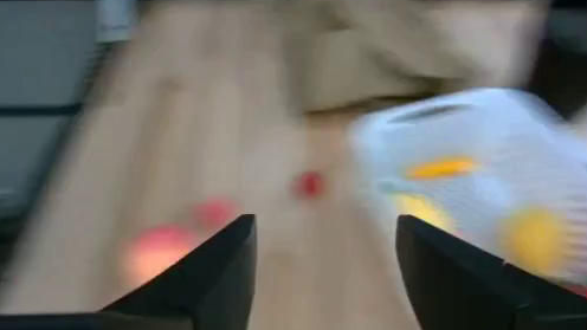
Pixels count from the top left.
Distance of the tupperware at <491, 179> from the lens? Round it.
35 cm.
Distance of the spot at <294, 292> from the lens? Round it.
30 cm.
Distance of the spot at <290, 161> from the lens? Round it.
39 cm.
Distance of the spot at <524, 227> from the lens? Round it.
29 cm.
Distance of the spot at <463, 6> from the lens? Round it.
58 cm.
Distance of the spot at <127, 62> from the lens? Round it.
50 cm.
